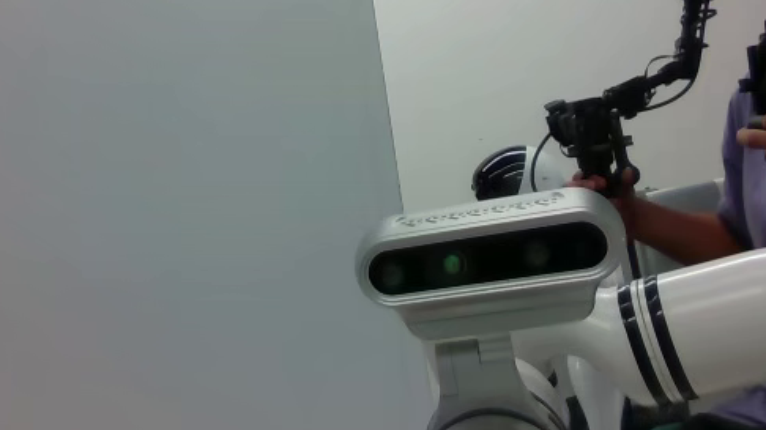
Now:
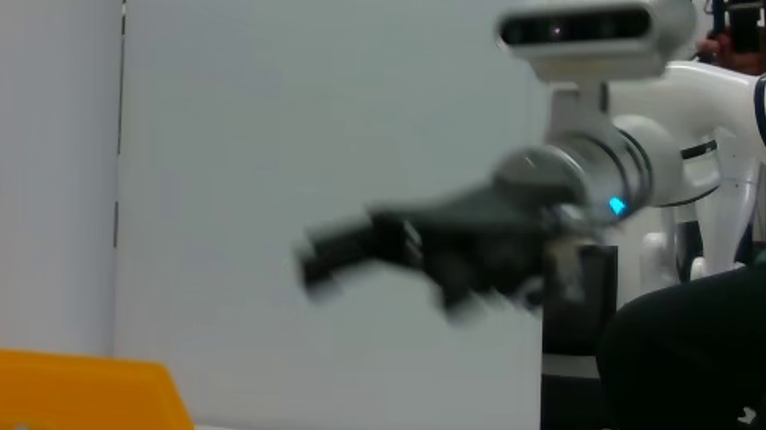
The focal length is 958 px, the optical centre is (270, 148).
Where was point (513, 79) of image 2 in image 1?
[378, 309]
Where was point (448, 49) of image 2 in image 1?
[304, 285]
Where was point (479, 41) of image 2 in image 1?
[336, 272]
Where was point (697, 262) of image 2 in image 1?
out of view
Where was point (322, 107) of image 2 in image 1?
[175, 370]
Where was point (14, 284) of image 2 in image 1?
out of view
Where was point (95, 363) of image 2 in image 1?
out of view
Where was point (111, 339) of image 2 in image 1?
out of view
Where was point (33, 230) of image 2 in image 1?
out of view
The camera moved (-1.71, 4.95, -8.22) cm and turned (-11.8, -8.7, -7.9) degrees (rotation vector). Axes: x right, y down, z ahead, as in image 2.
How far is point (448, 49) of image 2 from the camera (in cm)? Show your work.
Match in image 1: (304, 285)
Lens distortion: small
Corrected for the turn = (304, 285) rotated by (11.8, 8.7, 7.9) degrees = (445, 101)
Shift in y = 101 − 49 = 52 px
Pixels from centre = 101 − 148 = -47 px
Depth = (focal length × move down − pixels from centre × move ahead) ÷ shift = (958 × 4.95 − (-47) × (-8.22)) ÷ 52 = (4742.1 − 386.34) ÷ 52 = 4355.76 ÷ 52 = 83.8 cm
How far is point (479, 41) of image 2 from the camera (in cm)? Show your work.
Match in image 1: (336, 272)
Lens distortion: small
Corrected for the turn = (336, 272) rotated by (11.8, 8.7, 7.9) degrees = (480, 93)
Shift in y = 93 − 41 = 52 px
Pixels from centre = 93 − 148 = -55 px
Depth = (focal length × move down − pixels from centre × move ahead) ÷ shift = (958 × 4.95 − (-55) × (-8.22)) ÷ 52 = (4742.1 − 452.1) ÷ 52 = 4290 ÷ 52 = 82.5 cm
